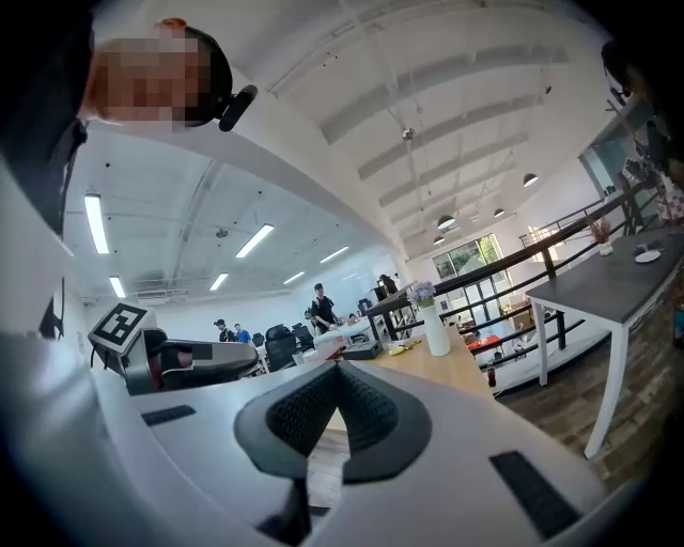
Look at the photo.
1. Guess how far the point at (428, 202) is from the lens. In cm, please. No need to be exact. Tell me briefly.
Estimated at 513 cm.
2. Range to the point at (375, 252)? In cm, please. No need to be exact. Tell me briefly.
Maybe 615 cm.
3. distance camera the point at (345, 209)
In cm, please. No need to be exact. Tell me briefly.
186 cm, roughly.
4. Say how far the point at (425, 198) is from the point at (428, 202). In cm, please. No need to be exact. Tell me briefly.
approx 22 cm
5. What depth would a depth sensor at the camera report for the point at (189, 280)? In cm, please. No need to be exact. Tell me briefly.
About 417 cm.
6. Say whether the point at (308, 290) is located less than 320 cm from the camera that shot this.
no
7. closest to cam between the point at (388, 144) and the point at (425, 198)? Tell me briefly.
Going with the point at (388, 144).
